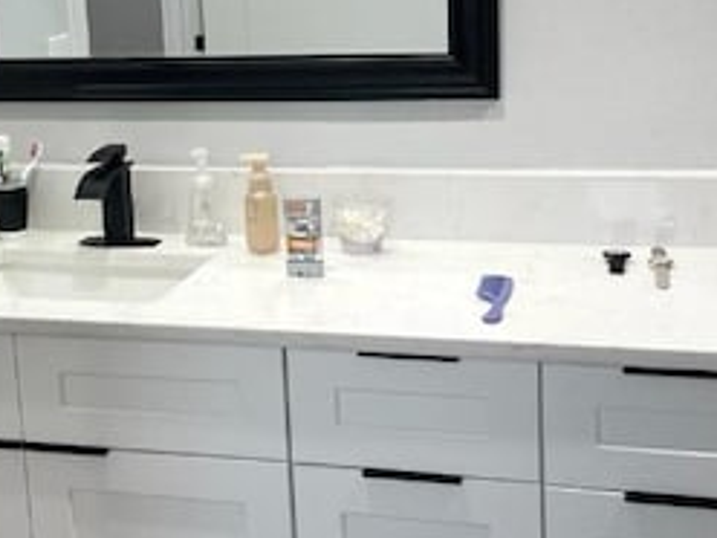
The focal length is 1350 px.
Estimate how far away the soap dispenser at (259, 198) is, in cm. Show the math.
Endpoints: (260, 153), (263, 256)
True size ≈ 18.7 cm
Apparent size = √((263 − 260)² + (256 − 153)²) = 103 px
Distance = focal length × true size ÷ apparent size = 1350 × 18.7 ÷ 103 = 245.1 cm
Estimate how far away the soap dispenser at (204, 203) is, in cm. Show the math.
Endpoints: (206, 149), (205, 247)
True size ≈ 18.5 cm
Apparent size = √((206 − 205)² + (247 − 149)²) = 98 px
Distance = focal length × true size ÷ apparent size = 1350 × 18.5 ÷ 98 = 254.8 cm
